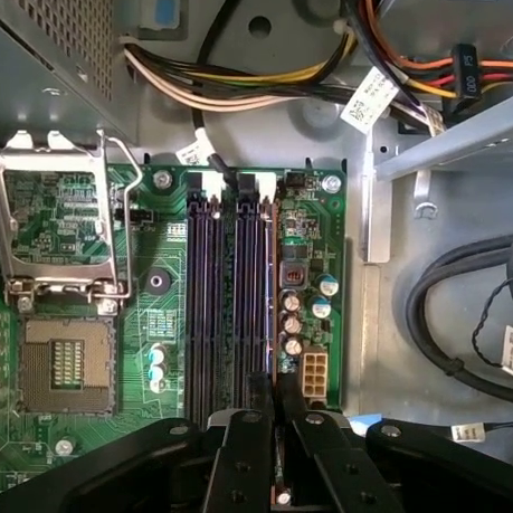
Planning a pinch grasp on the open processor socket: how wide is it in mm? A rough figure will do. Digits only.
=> 40
